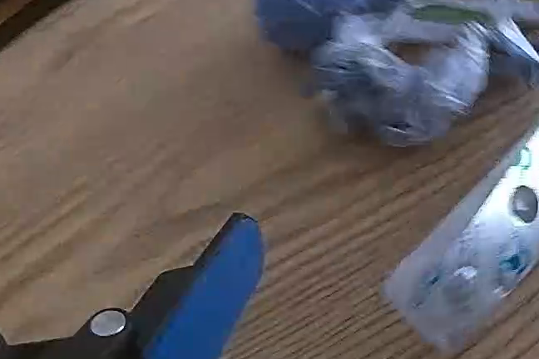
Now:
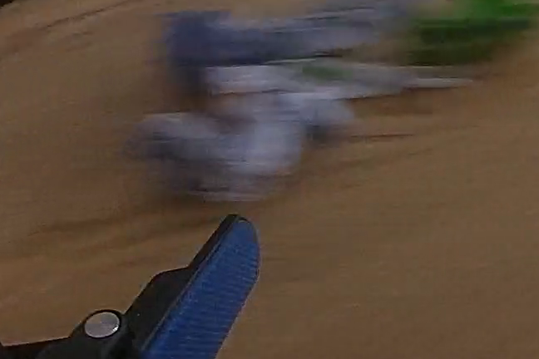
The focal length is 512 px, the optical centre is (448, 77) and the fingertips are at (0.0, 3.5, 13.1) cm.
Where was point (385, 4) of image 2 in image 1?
out of view
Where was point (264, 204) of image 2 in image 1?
[426, 147]
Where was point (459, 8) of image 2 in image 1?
out of view
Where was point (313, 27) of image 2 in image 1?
out of view
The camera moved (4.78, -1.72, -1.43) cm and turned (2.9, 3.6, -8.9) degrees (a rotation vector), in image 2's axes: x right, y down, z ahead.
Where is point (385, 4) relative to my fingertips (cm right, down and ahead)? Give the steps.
In image 1: out of view, so can't triangulate
Depth ~ 24.3 cm
Right of the camera = (x - centre x) * depth / focal length = (385 - 448) * 24.3 / 512 = -3.0 cm
Down from the camera = (y - centre y) * depth / focal length = (4 - 77) * 24.3 / 512 = -3.5 cm
From the fingertips = (right, down, depth) - fingertips = (-3.0, -3.5, 24.3) - (0.0, 3.5, 13.1) = (-3.0, -7.0, 11.2) cm
Would the fingertips close on that exact spot? no
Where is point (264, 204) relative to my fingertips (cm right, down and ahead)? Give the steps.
In image 1: (426, 147)
Lens distortion: too large to triangulate
Depth ~ 19.7 cm
Right of the camera ~ -7.6 cm
Down from the camera ~ 5.3 cm
From the fingertips = (right, down, depth) - fingertips = (-7.6, 5.3, 19.7) - (0.0, 3.5, 13.1) = (-7.6, 1.8, 6.6) cm
Would the fingertips close on that exact spot? no
